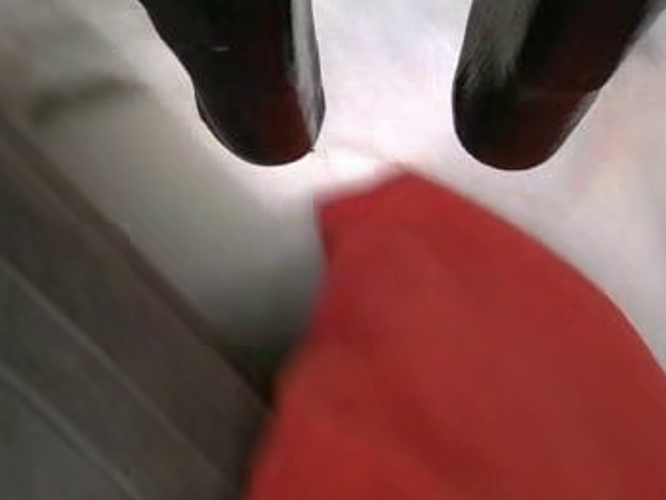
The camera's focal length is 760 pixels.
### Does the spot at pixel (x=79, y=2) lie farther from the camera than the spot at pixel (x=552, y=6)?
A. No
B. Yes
B

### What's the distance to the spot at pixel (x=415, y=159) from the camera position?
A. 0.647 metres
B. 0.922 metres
A

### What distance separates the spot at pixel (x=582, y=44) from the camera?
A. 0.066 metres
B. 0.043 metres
A

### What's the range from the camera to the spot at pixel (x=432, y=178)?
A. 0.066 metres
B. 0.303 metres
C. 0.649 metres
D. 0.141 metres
C

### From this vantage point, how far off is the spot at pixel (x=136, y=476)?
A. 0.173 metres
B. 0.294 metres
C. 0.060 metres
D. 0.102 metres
B

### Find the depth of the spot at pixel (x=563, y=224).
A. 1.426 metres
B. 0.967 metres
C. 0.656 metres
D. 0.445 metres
C

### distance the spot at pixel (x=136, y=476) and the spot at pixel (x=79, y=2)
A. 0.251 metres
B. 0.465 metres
B

